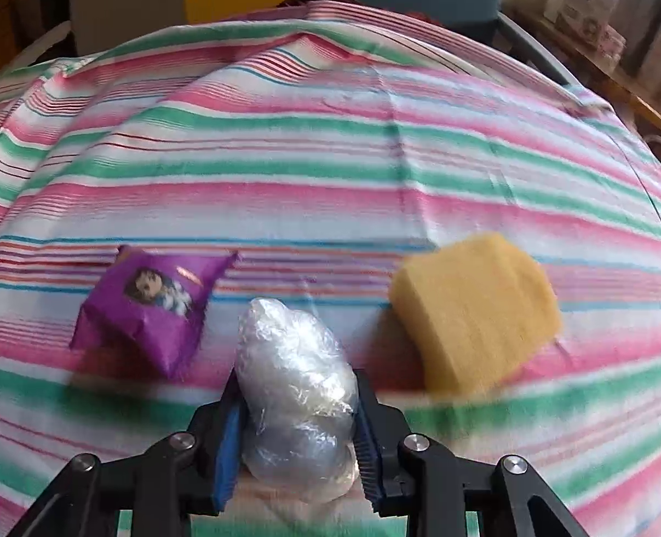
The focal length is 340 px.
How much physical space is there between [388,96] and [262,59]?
0.10 meters

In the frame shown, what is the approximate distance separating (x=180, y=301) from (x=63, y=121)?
26.0 centimetres

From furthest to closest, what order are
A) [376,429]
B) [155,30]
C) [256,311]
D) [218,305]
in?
[155,30] → [218,305] → [256,311] → [376,429]

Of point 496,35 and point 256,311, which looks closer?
point 256,311

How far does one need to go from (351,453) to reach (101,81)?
365 millimetres

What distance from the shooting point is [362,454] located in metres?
0.09

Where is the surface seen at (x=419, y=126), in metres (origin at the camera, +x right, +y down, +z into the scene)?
(0.065, -0.101, 0.219)

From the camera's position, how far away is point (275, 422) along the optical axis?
0.304ft

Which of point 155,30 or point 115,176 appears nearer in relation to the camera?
point 115,176

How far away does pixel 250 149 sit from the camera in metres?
0.19

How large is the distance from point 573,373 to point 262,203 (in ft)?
0.61

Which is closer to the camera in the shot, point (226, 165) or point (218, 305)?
point (218, 305)

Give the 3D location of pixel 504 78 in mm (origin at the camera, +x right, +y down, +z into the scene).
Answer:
(216, -232, 323)

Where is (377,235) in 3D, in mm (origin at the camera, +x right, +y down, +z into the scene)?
(23, -17, 165)

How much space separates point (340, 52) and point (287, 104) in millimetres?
97

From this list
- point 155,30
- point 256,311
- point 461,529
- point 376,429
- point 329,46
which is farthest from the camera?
point 155,30

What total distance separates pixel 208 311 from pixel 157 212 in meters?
0.07

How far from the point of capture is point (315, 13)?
255 millimetres

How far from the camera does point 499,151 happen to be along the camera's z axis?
0.22m

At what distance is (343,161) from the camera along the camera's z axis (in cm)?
19.1

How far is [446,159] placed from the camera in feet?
0.67

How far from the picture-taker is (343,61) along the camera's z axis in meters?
0.26

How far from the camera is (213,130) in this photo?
0.639 feet
